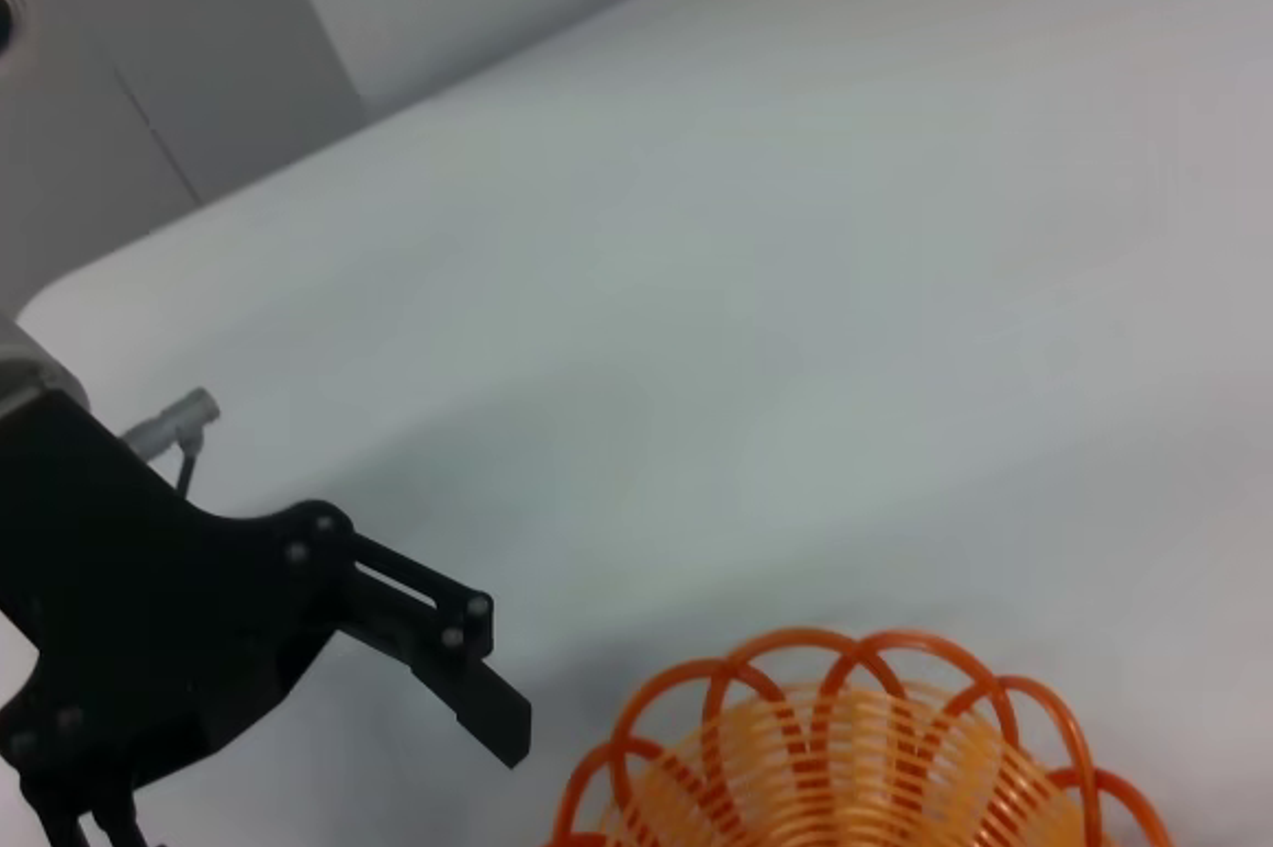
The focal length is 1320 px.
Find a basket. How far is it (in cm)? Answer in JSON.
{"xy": [835, 812], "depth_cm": 30.0}
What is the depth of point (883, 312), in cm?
44.7
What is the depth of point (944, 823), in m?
0.286
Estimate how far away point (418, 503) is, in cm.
46.1
